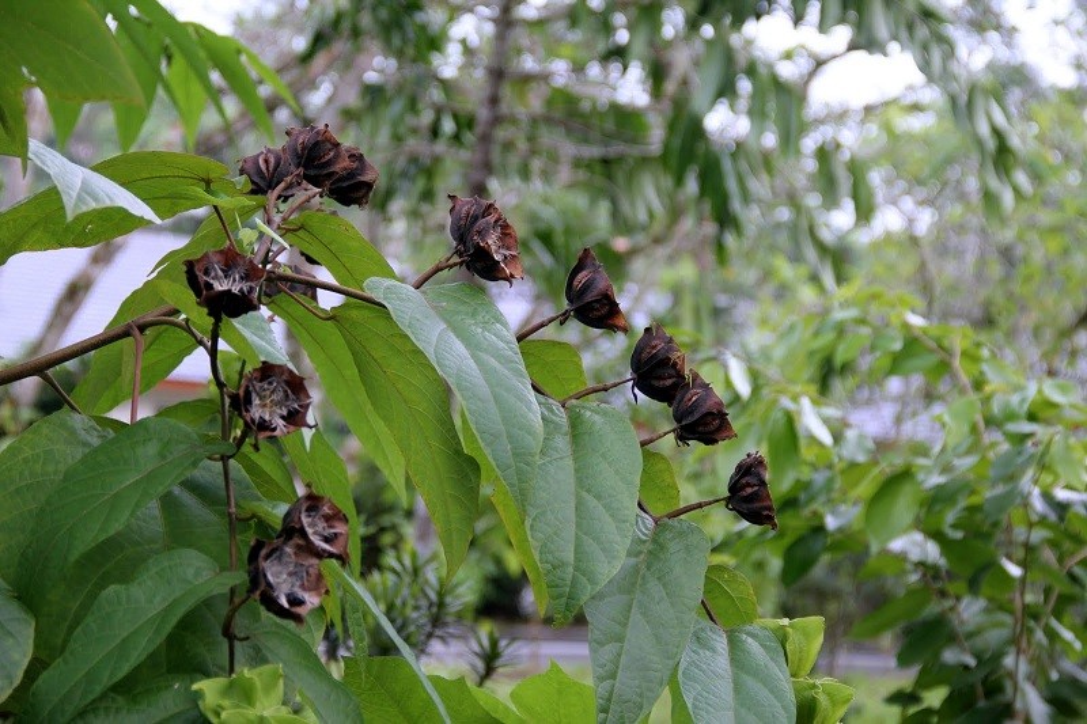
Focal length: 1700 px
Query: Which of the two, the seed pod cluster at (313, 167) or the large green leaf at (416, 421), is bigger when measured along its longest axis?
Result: The large green leaf
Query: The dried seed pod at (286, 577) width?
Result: 3.9cm
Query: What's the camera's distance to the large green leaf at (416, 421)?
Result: 86.8cm
